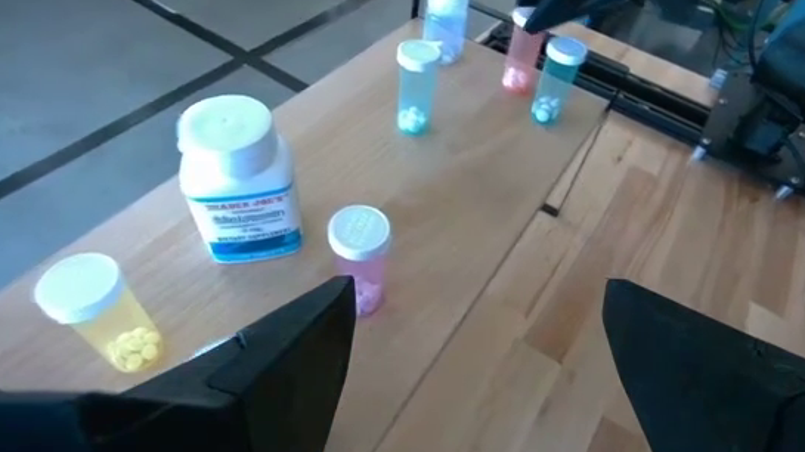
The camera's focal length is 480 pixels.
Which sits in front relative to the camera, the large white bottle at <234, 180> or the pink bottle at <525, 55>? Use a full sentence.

Comparing the large white bottle at <234, 180> with the pink bottle at <525, 55>, the nearer to the camera is the large white bottle.

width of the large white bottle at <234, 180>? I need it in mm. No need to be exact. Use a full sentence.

The physical width of the large white bottle at <234, 180> comes out to 50 millimeters.

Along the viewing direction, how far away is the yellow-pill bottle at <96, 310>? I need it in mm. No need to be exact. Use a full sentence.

The distance between the lens and the yellow-pill bottle at <96, 310> is 176 millimeters.

